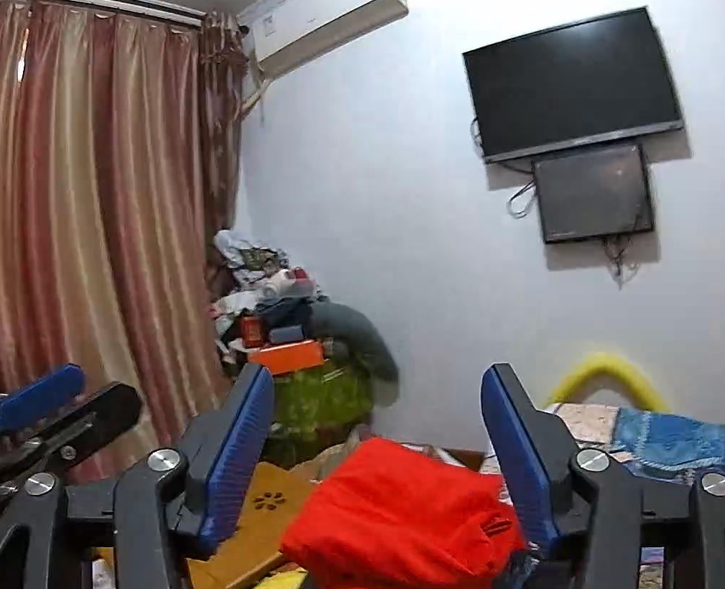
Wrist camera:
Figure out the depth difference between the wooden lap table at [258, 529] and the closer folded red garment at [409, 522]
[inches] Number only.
14.6
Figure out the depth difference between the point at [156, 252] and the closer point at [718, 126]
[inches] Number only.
27.6
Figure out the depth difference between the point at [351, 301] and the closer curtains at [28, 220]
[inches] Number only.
26.6
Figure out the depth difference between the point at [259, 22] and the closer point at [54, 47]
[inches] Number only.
21.9
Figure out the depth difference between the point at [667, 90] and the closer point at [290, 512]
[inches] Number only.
6.2
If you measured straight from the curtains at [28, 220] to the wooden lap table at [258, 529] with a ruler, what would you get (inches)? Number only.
52.0
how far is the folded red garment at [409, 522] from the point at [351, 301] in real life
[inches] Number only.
59.7
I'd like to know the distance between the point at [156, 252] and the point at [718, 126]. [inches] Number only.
84.0
